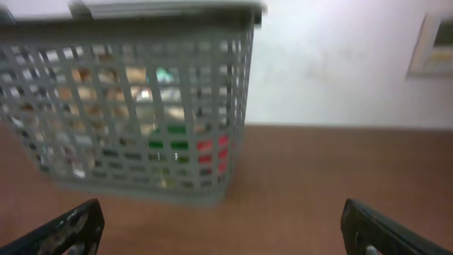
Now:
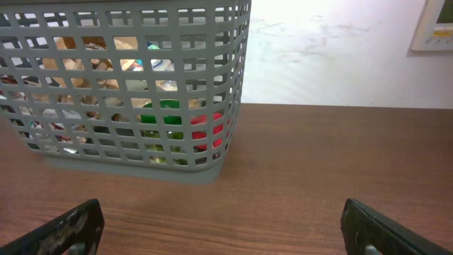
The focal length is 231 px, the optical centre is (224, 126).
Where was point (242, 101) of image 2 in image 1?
[245, 124]
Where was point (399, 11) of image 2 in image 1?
[396, 36]
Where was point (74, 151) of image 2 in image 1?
[83, 173]
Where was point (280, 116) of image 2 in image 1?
[283, 136]
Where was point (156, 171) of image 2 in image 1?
[162, 194]
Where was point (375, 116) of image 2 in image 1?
[377, 136]
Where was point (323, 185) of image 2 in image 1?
[326, 208]
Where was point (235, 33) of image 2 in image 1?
[239, 65]
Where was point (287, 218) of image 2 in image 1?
[291, 242]
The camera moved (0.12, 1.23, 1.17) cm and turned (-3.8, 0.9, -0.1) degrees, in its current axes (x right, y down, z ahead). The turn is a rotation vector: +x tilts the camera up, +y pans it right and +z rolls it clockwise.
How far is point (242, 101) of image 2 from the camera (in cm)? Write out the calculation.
In image 1: (245, 124)
Lens distortion: small
Without the rotation = (245, 124) rotated by (3.8, -0.9, 0.1) degrees = (241, 109)
Shift in y = 109 − 101 = 8 px, too small to triangulate
Depth ≈ 62.6 cm
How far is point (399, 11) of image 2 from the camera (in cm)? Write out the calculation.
In image 1: (396, 36)
Lens distortion: small
Without the rotation = (396, 36) rotated by (3.8, -0.9, 0.1) degrees = (395, 19)
Shift in y = 19 − 11 = 8 px, too small to triangulate
Depth ≈ 47.9 cm
